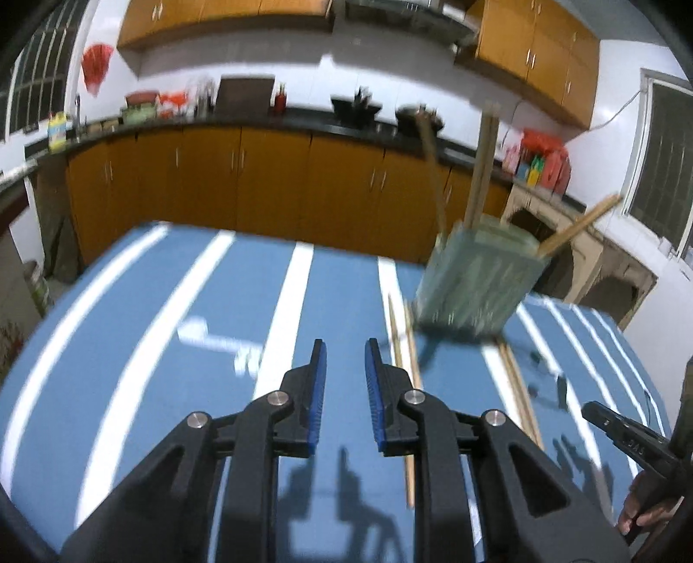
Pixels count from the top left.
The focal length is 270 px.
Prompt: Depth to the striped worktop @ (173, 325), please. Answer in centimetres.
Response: 24.3 cm

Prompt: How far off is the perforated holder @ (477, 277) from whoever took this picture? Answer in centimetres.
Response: 26.0 cm

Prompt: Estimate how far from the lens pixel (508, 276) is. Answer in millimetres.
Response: 256 mm

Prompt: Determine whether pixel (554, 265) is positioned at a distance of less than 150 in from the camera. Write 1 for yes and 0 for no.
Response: 1

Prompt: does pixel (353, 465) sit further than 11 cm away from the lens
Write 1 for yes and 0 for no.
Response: 1

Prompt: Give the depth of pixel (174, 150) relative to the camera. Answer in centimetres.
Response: 117.4 cm

